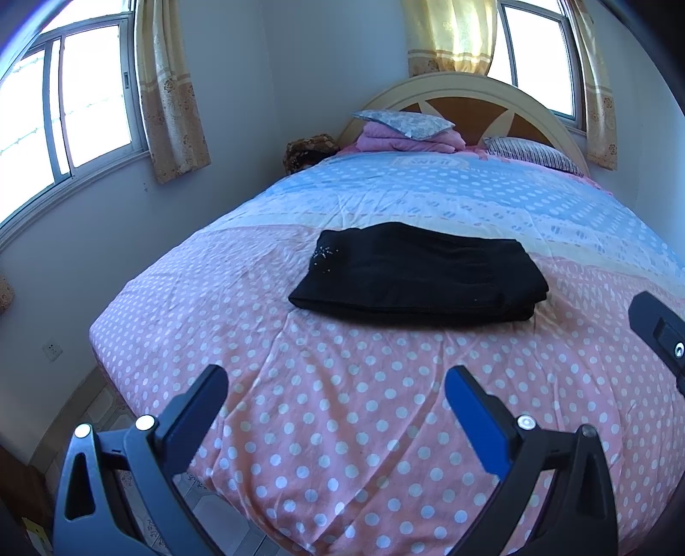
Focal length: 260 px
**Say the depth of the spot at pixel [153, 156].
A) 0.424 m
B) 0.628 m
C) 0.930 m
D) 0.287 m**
C) 0.930 m

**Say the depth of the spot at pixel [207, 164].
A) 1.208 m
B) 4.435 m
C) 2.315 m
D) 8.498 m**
A) 1.208 m

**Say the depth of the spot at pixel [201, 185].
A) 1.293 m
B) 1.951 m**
A) 1.293 m

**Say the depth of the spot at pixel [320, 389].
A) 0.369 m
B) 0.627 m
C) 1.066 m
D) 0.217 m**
D) 0.217 m

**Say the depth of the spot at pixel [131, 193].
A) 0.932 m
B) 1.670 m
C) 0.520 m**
A) 0.932 m

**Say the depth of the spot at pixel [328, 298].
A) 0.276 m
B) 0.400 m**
A) 0.276 m

